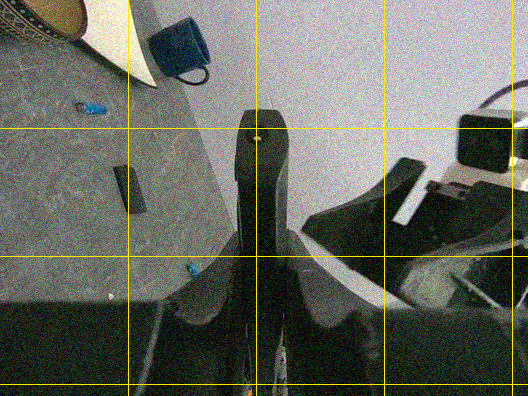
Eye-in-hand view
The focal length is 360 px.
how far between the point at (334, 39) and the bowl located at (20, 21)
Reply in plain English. Roughly 63.2 cm.
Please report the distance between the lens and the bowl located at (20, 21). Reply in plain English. Somewhere near 26.4 cm.
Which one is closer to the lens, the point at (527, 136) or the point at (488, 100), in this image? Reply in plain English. It looks like the point at (527, 136) is nearer.
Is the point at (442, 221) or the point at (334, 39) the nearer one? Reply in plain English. I'd say the point at (442, 221).
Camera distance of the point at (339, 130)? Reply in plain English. Looks like 77.9 cm.
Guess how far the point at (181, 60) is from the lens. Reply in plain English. The depth is 65.6 cm.
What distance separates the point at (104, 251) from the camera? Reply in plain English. The point at (104, 251) sits about 34.3 cm away.
